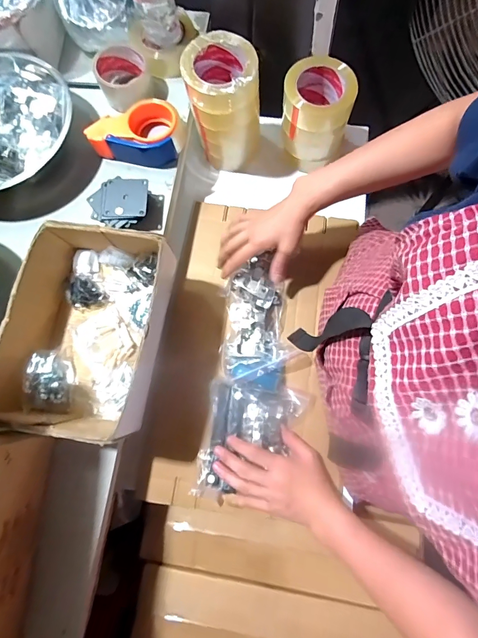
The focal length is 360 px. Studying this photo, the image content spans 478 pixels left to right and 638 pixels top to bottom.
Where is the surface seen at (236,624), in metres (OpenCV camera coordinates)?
(0.001, 0.441, 0.582)

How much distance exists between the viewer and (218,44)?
49.0 cm

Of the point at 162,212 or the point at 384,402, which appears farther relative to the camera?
the point at 162,212

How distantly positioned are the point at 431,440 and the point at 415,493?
0.153ft

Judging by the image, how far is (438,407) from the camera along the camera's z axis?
25.4cm

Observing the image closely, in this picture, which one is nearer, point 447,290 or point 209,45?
point 447,290

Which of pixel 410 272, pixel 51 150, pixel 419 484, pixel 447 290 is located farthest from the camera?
pixel 51 150

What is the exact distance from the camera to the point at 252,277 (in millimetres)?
580

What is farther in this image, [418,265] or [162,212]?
[162,212]

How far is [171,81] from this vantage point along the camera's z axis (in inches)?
23.72

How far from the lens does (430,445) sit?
0.859 ft

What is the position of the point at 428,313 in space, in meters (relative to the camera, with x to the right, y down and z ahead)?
(0.134, -0.006, 0.241)

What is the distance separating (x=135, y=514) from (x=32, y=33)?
32.42 inches

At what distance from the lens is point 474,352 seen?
225 mm

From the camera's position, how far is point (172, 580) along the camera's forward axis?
0.620 metres

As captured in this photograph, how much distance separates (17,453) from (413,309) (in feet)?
1.444

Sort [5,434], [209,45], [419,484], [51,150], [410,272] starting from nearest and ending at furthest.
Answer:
1. [410,272]
2. [419,484]
3. [5,434]
4. [209,45]
5. [51,150]

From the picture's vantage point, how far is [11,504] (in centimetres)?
42.7

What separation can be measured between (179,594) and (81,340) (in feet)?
1.379

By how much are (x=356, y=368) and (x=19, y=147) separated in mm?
592

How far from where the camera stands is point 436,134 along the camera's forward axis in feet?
1.262

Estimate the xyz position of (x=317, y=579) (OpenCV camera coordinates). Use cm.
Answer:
(12.5, 39.2, 58.9)

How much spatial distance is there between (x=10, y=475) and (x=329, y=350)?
37.6cm
